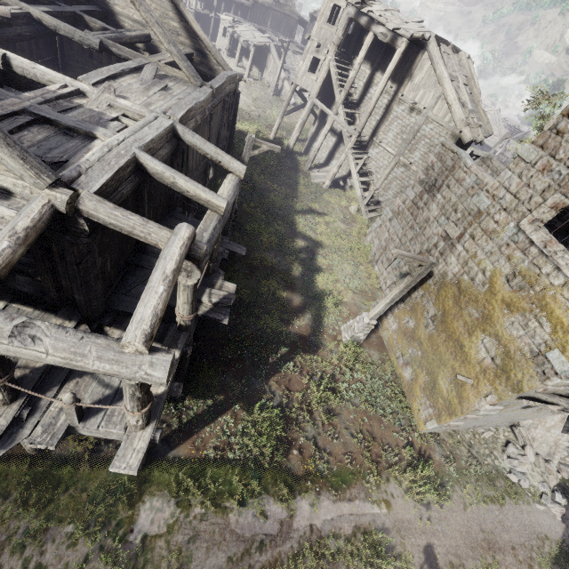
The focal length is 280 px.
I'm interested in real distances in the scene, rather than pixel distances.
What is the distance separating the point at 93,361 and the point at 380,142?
21.9 m

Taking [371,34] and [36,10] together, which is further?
[371,34]

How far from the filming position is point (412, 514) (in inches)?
342

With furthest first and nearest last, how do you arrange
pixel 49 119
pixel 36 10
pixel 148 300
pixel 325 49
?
pixel 325 49, pixel 36 10, pixel 49 119, pixel 148 300

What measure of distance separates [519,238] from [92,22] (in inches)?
719

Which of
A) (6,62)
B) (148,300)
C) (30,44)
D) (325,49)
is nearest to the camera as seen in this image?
(148,300)

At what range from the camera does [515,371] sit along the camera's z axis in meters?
8.04

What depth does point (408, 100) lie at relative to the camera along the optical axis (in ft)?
60.6

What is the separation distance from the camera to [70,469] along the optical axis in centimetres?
700

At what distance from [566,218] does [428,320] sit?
629 cm

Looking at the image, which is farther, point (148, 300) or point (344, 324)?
point (344, 324)

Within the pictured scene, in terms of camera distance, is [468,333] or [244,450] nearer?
[244,450]

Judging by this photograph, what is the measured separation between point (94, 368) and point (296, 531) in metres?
7.00

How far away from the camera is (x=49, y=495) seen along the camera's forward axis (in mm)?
6578

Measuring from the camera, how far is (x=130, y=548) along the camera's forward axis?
6441 millimetres

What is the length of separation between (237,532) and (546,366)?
901 centimetres

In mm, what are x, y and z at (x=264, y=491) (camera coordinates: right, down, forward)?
(-562, 5807, 7992)

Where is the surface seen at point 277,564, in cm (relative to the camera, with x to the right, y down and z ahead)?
(-17, 695, 707)

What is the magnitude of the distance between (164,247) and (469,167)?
1259 centimetres

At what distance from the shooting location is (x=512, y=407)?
9055 millimetres

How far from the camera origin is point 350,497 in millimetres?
8562

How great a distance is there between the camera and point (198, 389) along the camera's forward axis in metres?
9.04

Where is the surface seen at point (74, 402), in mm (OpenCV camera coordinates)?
(-3808, 2133, 5152)
